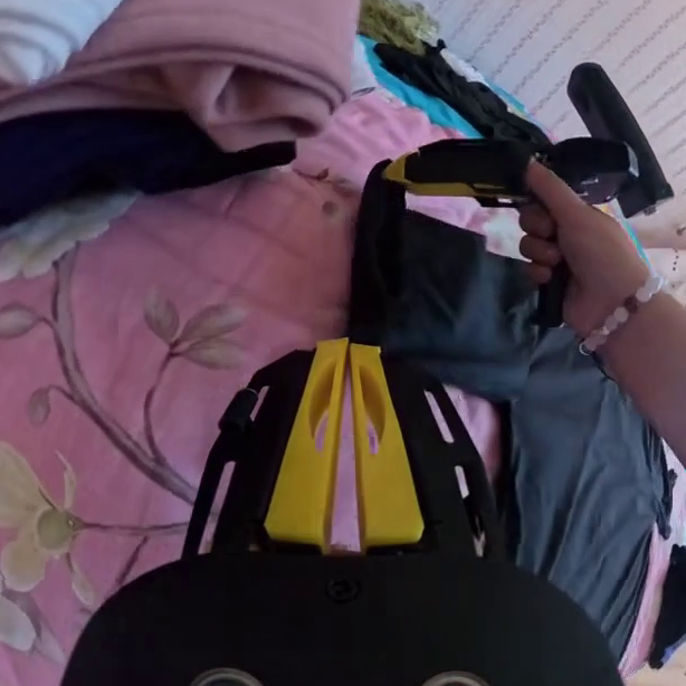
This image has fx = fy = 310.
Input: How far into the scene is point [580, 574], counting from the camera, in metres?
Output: 0.231 metres
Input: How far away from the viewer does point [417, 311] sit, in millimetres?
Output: 237 millimetres
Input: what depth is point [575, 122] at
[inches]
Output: 40.7 inches
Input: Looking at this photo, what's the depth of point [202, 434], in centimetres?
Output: 14.5 centimetres
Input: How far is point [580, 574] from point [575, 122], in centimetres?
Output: 177.4 centimetres
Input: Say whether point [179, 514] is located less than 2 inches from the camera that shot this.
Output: No
